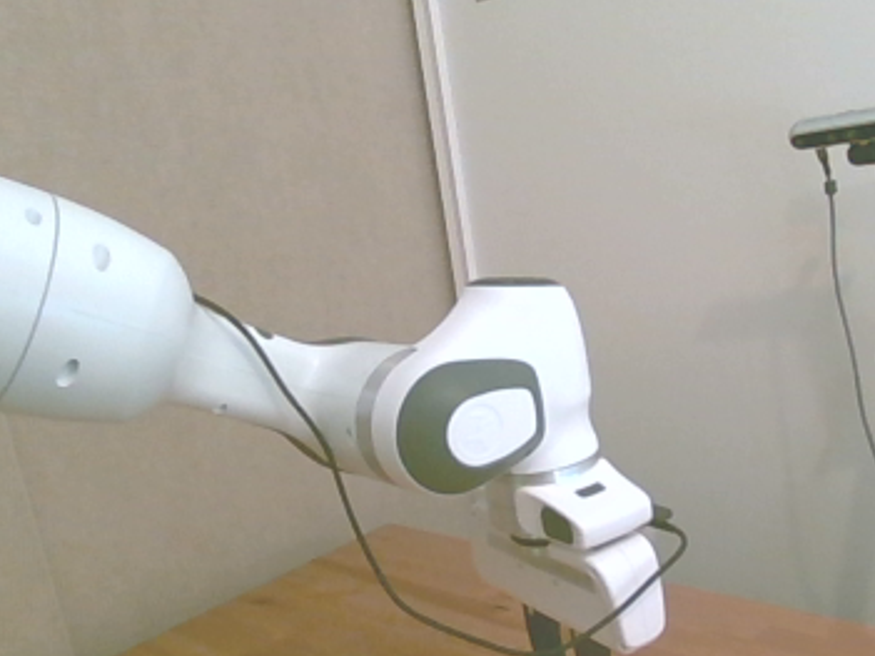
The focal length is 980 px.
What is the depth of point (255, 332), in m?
0.64
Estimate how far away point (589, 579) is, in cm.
67.9
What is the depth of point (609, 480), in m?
0.69
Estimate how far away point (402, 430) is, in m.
0.59
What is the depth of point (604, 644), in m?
0.73
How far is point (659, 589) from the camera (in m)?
0.67
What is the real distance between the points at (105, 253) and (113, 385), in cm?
6.3
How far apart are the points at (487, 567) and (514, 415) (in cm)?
21.5
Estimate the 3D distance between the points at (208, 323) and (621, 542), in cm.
30.1
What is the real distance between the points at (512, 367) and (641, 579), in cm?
16.7
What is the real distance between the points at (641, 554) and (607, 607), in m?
0.04
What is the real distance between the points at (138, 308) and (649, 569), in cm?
36.3
